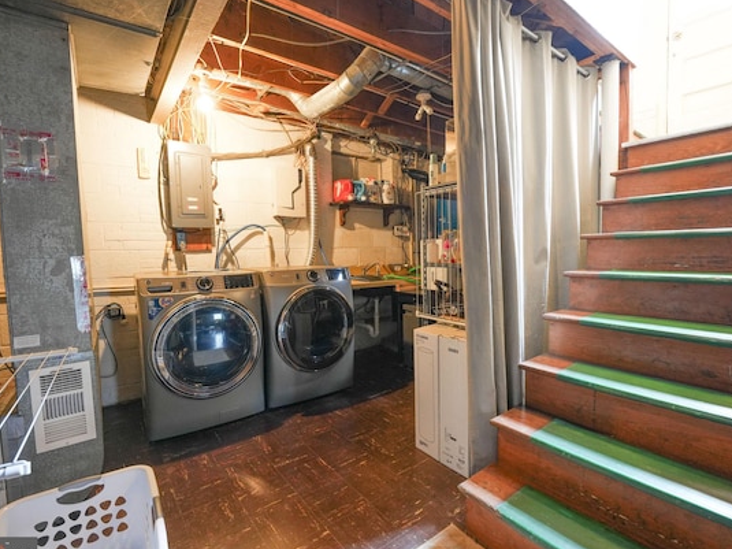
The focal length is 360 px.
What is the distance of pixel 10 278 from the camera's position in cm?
158

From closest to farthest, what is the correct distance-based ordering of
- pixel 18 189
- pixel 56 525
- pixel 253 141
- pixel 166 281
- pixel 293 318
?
pixel 56 525 → pixel 18 189 → pixel 166 281 → pixel 293 318 → pixel 253 141

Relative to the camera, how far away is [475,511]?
143 cm

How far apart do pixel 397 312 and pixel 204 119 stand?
8.55ft

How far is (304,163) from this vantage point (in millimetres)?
3541

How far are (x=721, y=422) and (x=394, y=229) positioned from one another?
11.7ft

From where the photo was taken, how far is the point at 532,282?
6.19 ft

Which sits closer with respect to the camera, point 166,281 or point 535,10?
point 535,10

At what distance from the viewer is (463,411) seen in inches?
72.3

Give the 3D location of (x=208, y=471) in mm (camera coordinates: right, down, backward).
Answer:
(-852, 1075, -1982)

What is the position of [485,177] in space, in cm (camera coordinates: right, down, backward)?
(55, -44, -160)

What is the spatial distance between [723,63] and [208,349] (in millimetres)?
4538

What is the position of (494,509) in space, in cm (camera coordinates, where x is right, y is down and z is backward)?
(49, 89, -133)

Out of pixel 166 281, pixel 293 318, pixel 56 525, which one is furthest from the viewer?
pixel 293 318

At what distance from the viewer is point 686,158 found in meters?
1.93

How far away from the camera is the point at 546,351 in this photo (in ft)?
6.41

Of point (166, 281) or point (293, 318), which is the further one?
point (293, 318)

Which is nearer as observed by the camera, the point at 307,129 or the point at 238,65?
the point at 238,65

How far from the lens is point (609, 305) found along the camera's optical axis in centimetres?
168

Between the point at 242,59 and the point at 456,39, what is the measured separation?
72.4 inches

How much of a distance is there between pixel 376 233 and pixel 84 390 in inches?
124

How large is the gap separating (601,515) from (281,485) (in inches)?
56.2

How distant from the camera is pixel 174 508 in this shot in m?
1.70
